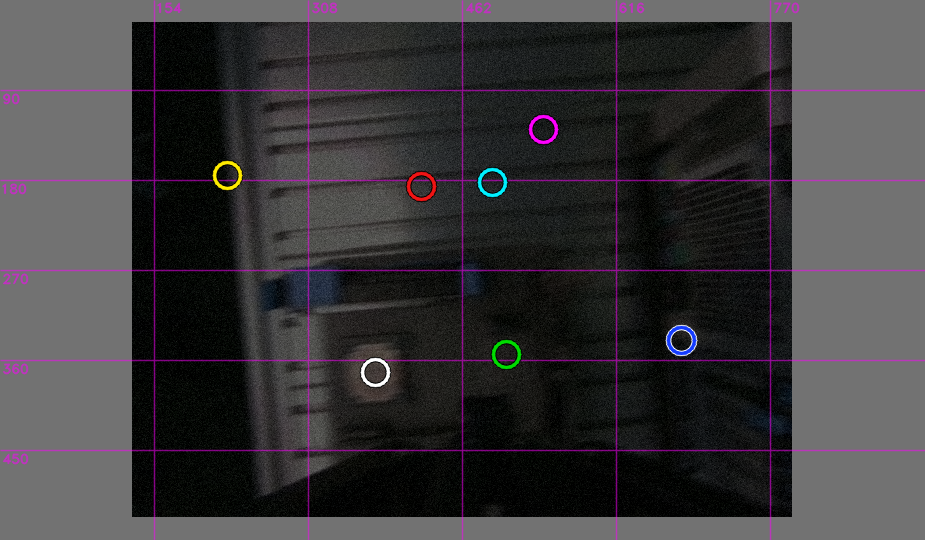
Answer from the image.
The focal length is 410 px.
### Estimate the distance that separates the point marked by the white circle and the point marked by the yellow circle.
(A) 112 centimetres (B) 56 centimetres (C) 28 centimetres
(A)

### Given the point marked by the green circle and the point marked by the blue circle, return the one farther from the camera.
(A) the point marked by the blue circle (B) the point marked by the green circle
(A)

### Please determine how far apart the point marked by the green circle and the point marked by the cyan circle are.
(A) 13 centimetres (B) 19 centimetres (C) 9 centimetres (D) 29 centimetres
(B)

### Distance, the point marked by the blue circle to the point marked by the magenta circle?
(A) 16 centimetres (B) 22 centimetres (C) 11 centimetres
(B)

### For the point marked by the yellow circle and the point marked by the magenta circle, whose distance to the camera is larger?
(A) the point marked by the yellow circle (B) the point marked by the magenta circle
(A)

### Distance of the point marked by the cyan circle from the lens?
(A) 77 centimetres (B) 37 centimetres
(B)

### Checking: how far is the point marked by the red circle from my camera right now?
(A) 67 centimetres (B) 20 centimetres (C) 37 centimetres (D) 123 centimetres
(C)

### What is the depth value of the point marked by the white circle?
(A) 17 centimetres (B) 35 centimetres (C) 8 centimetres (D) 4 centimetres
(B)

